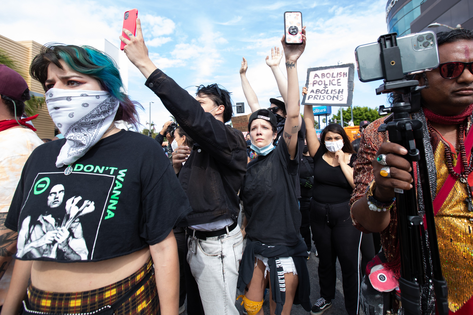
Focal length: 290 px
I need the length of the smartphone with orange floral case at pixel <293, 28>. Measure in centimetres. Roughly is fine. Don't use digits.
Sixteen centimetres.
Do you know how wide the smartphone with orange floral case at pixel <293, 28> is? Measure in centimetres. Roughly is fine. Don't use digits.
Eight centimetres.
So which is further, the smartphone with orange floral case at pixel <293, 28> or the peace sign pendant necklace?
The smartphone with orange floral case.
What's nearer the camera in this picture, the beaded bracelet at pixel <379, 204> or the pink smartphone case at pixel <129, 24>?
The beaded bracelet.
Please tell me how long the beaded bracelet at pixel <379, 204> is. Measure in centimetres. Roughly is fine. Don't use digits.
Seven centimetres.
